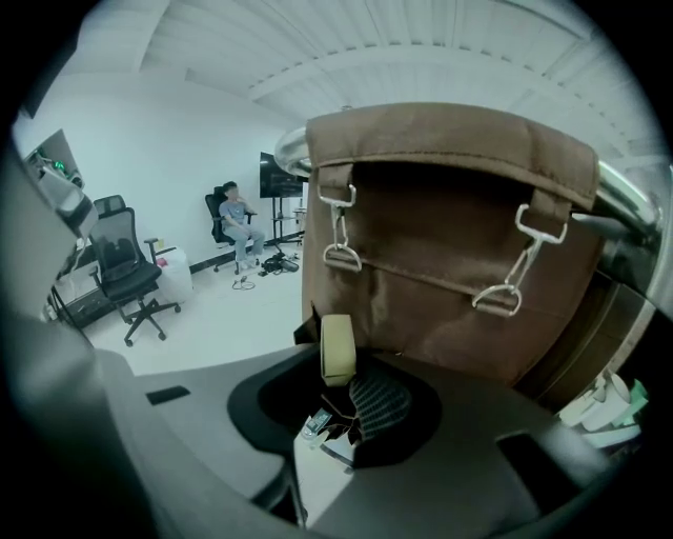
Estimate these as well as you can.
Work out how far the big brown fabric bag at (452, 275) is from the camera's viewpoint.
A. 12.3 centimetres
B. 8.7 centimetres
B
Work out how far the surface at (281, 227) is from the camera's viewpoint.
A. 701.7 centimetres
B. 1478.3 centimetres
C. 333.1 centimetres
C
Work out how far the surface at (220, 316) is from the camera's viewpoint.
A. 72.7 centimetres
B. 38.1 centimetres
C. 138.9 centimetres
C
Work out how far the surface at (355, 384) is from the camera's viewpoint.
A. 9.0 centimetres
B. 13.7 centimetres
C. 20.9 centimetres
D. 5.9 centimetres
A
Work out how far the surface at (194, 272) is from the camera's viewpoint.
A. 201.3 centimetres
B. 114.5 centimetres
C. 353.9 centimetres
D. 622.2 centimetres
A
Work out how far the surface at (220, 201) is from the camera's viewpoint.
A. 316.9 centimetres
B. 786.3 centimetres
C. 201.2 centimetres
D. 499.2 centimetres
C
